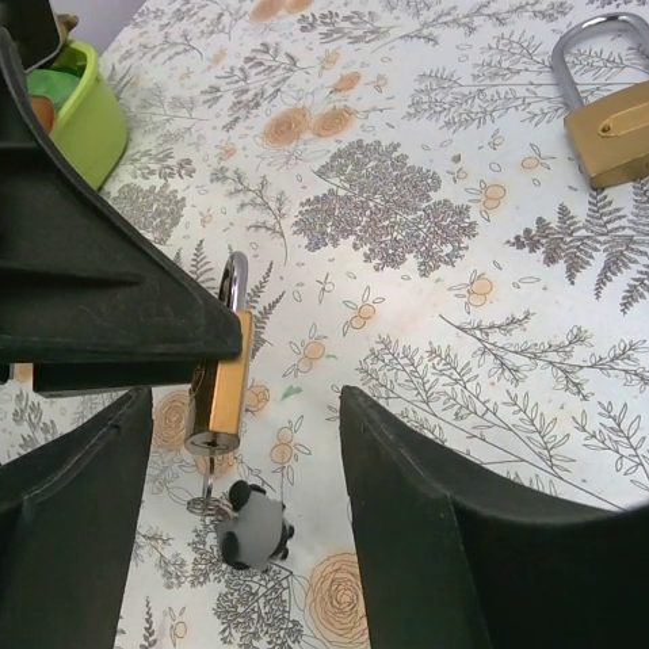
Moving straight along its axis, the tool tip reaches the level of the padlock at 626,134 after 153 mm.
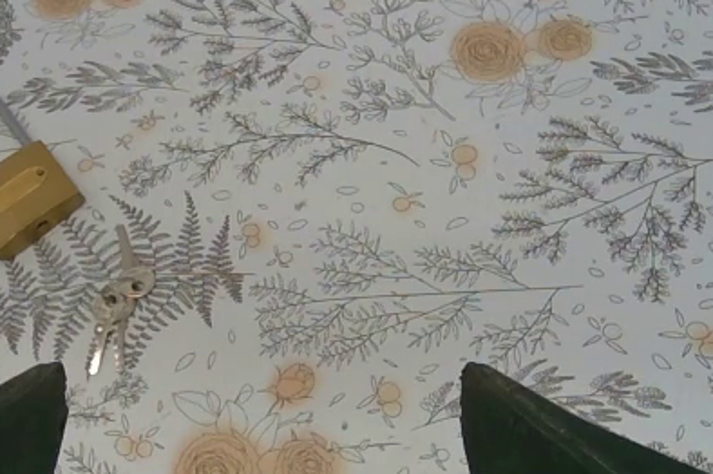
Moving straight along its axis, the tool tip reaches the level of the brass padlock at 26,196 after 202 mm.
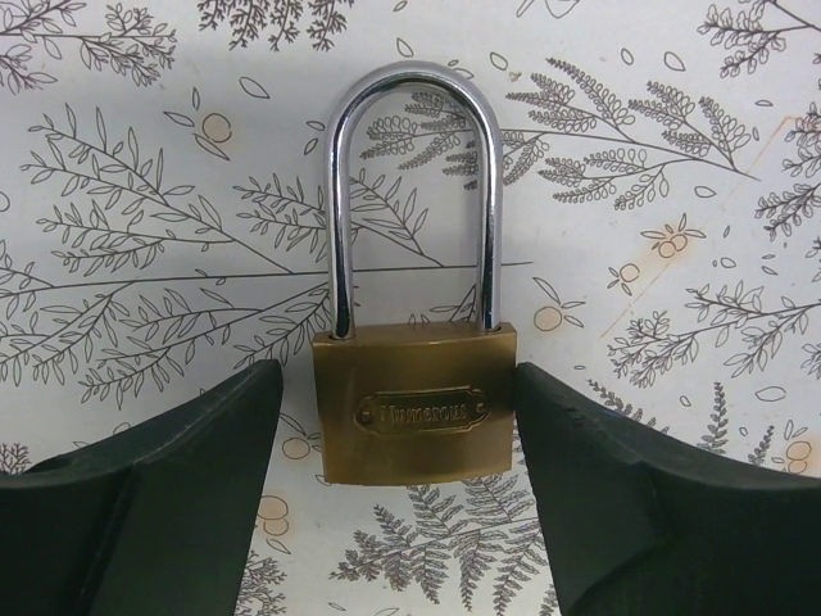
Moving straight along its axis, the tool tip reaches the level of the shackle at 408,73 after 48 mm.
